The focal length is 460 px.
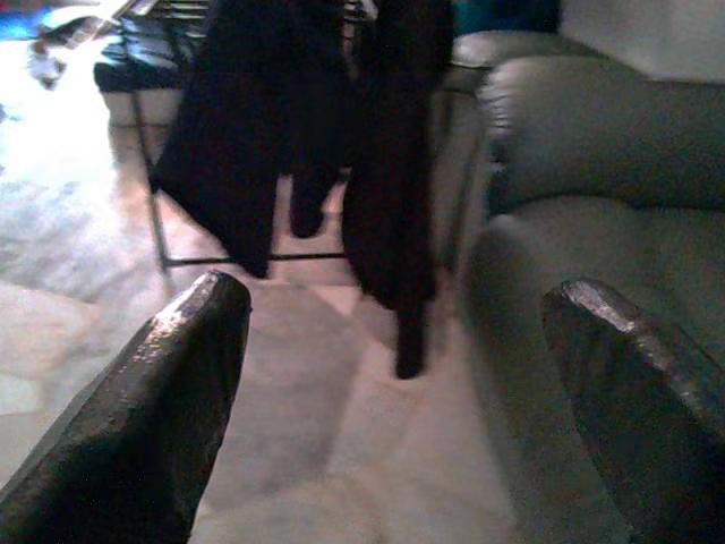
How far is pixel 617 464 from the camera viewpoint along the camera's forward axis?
0.076 meters

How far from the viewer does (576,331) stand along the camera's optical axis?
8.7cm

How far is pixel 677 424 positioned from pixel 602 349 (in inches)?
0.73

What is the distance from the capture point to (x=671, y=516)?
0.065 metres

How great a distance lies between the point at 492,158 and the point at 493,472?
55.9 cm

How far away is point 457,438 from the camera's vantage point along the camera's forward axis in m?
0.875

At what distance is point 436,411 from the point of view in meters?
0.908

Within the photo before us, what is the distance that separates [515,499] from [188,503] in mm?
875

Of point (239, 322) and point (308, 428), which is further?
point (308, 428)

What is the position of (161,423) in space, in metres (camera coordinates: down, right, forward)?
(0.021, -0.027, 0.061)

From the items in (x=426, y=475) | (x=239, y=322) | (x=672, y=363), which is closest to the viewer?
(x=672, y=363)

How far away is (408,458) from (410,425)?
6.2cm

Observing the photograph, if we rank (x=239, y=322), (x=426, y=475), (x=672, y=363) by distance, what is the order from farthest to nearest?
(x=426, y=475)
(x=239, y=322)
(x=672, y=363)

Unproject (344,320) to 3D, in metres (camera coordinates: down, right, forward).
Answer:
(0.123, -0.041, 1.062)

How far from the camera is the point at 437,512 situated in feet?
2.596

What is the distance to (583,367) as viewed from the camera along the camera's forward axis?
0.085 meters

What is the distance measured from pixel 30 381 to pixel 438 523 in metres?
0.826

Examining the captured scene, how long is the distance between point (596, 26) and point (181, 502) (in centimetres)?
99.7

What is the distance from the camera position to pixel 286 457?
32.88 inches

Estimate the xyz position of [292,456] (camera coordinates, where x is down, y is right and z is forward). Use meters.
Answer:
(0.346, -0.128, 0.837)

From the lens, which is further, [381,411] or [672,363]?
[381,411]

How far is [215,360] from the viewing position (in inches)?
3.10

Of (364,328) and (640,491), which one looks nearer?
(640,491)
